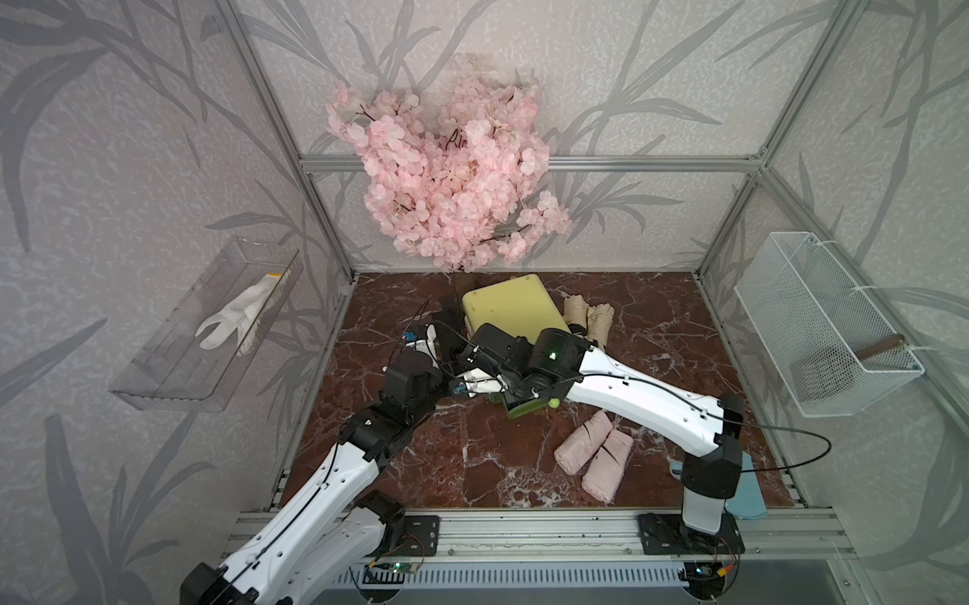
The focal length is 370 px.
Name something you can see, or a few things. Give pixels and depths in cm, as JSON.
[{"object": "pink cherry blossom tree", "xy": [462, 177], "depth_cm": 71.5}]
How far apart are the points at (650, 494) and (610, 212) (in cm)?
75.2
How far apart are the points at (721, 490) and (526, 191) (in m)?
0.59
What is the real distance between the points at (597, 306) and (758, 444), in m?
0.51
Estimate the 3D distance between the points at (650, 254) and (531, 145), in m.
0.74
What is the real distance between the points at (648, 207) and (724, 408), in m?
0.78
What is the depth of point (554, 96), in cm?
85.9
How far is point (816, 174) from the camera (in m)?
0.82
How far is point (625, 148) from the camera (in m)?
0.96
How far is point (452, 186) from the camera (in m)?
0.74
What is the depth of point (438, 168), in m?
0.72
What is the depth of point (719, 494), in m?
0.47
